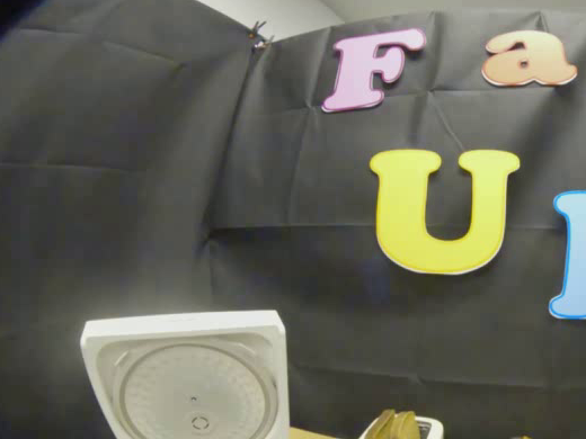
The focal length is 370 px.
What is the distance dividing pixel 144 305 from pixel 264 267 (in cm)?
35.8

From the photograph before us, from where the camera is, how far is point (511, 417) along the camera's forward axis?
0.573 meters

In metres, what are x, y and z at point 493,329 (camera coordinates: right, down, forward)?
(0.420, 0.262, 0.642)

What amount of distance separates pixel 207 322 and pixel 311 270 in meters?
0.535

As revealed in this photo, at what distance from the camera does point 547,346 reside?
1.854ft

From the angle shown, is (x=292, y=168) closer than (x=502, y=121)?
No

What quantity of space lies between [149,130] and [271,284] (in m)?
0.617

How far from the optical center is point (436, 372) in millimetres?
693

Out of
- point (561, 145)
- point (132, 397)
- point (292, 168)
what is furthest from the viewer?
point (292, 168)

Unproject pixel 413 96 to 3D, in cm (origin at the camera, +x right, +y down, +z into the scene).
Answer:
(28.1, -38.1, 87.0)

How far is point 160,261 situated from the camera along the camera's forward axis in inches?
37.68

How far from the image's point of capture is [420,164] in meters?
0.803

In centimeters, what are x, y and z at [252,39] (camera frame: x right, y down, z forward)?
(-22.3, -77.4, 122.3)

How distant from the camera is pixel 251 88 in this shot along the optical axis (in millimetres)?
1187

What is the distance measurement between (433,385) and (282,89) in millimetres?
1072

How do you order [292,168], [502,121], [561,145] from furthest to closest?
[292,168], [502,121], [561,145]

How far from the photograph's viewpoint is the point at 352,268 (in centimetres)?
84.6

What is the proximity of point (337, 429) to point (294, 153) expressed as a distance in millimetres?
862

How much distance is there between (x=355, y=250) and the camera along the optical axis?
33.50 inches

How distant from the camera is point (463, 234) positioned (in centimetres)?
72.9

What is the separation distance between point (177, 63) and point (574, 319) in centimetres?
134.4

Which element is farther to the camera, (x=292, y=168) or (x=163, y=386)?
(x=292, y=168)
